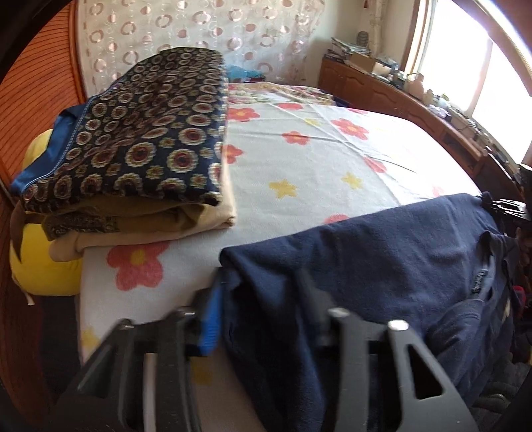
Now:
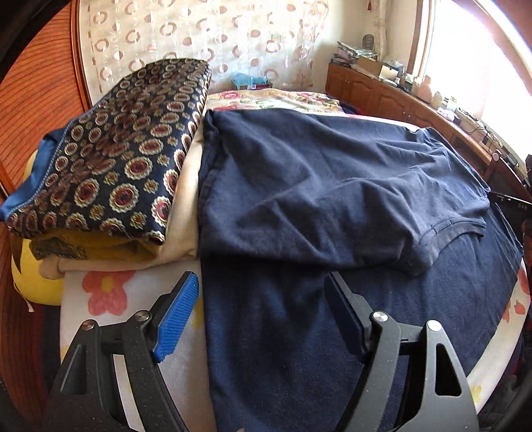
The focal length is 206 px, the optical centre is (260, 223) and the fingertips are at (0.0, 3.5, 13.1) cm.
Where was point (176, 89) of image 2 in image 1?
[203, 75]
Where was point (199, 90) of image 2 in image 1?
[223, 78]
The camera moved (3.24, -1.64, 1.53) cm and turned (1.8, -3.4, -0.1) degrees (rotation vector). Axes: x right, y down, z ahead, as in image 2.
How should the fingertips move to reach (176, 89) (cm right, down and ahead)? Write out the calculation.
In image 1: (203, 75)
Lens distortion: too large to triangulate
Depth ≈ 15.0 cm
Right of the camera ≈ -7.9 cm
Down from the camera ≈ -12.5 cm
From the fingertips = (right, down, depth) − fingertips = (-7.9, -12.5, 15.0) − (0.0, 3.5, 13.1) = (-7.9, -16.0, 1.9) cm
If I closed now, would that point be between the fingertips? no
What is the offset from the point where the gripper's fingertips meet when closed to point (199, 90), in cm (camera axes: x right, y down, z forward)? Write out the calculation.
In image 1: (223, 78)
Lens distortion: too large to triangulate
Depth ≈ 16.9 cm
Right of the camera ≈ -6.1 cm
Down from the camera ≈ -13.5 cm
From the fingertips = (right, down, depth) − fingertips = (-6.1, -13.5, 16.9) − (0.0, 3.5, 13.1) = (-6.1, -17.0, 3.8) cm
If I closed now, would that point be between the fingertips? no
